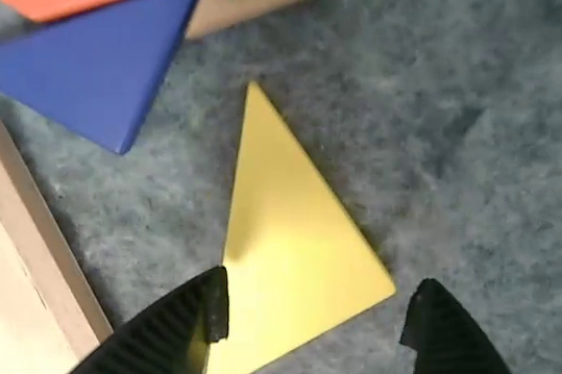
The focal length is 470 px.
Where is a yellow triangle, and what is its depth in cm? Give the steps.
Location: (286, 260)
Edges: (226, 239), (381, 261)
Apparent span = sqrt((381 - 226)**2 + (261 - 239)**2) = 157 px
True span ~ 4.5 cm
Depth = focal length * true span / apparent span = 470 * 4.5 / 157 = 13.5 cm
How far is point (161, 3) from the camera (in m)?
0.11
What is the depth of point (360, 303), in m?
0.14
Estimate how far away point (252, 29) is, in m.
0.12
